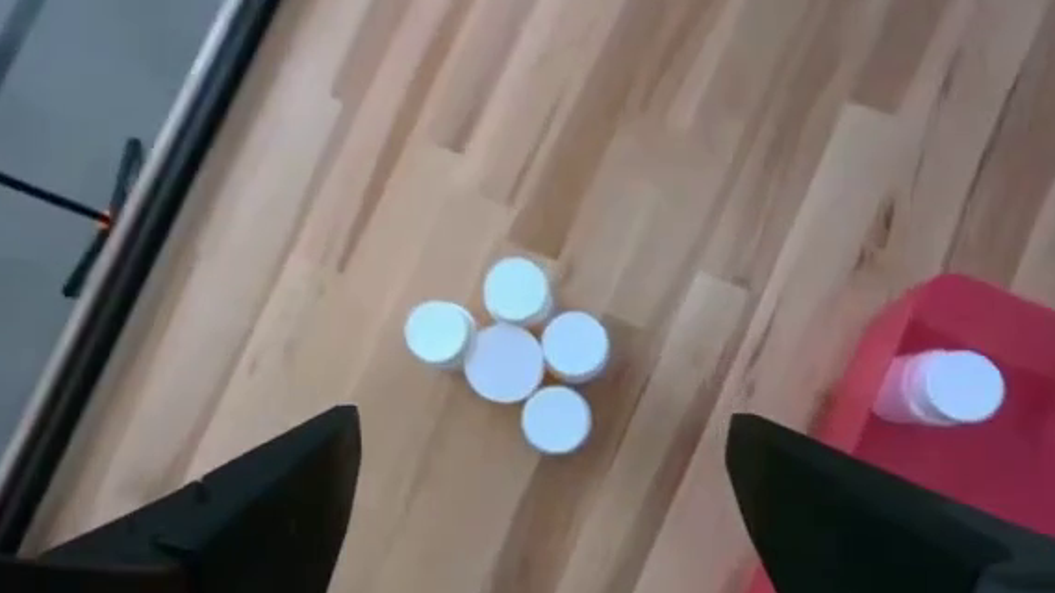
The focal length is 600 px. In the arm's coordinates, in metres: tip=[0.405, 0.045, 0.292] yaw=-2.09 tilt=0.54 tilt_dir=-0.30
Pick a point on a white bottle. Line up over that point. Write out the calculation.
White bottle: at (942, 390)
Where the gripper would land: (572, 447)
Error right in the image ≈ 0.187 m
Error up in the image ≈ 0.029 m
Image right, in the arm's axes = (cos(yaw), sin(yaw)) = (cos(-2.09), sin(-2.09)) = (-0.496, -0.868)
Image up, in the arm's axes = (-sin(yaw), cos(yaw)) = (0.868, -0.496)
Move = error right * image right + error up * image up = 0.187 * (-0.496, -0.868) + 0.029 * (0.868, -0.496) = (-0.068, -0.177) m
New position = tip + move = (0.405, 0.045) + (-0.068, -0.177) = (0.337, -0.132) m
Length of the move = sqrt((-0.068)^2 + (-0.177)^2) = 0.190 m
Lined up to begin with (within 0.02 m)? 0.190 >= 0.02, so no
